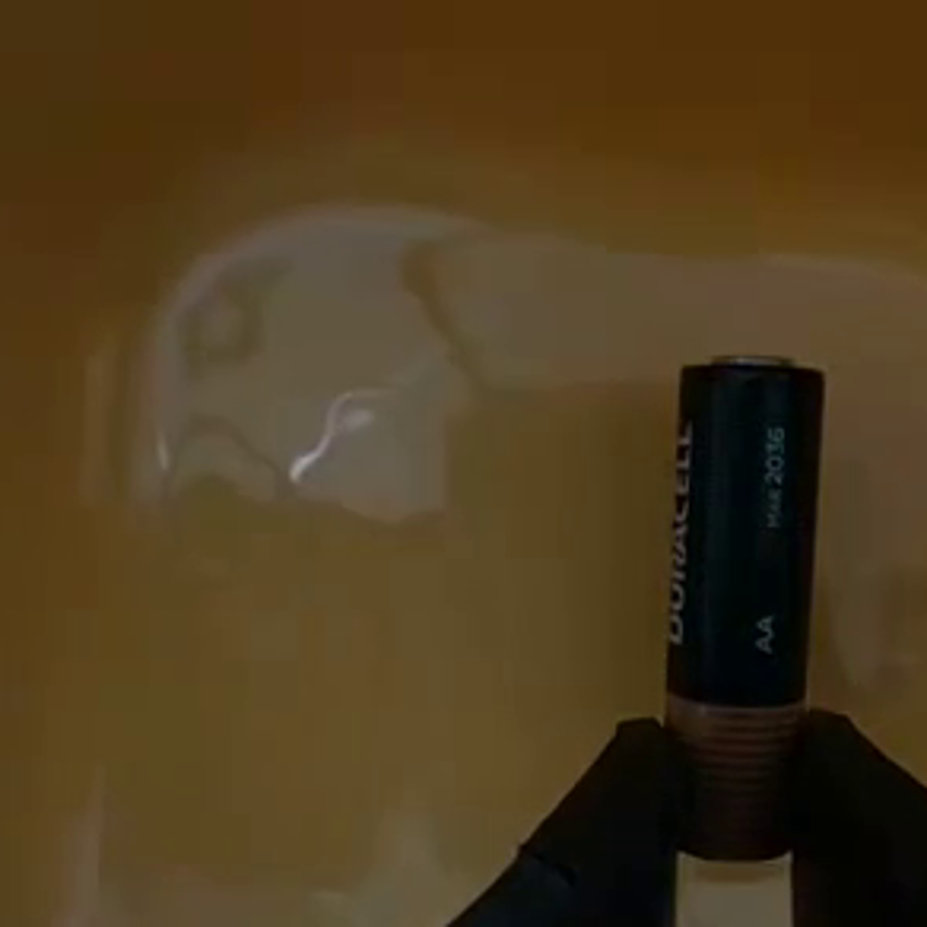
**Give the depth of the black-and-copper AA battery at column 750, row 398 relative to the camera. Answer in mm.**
Approximately 95 mm.

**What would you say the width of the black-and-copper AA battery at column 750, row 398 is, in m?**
Approximately 0.013 m.

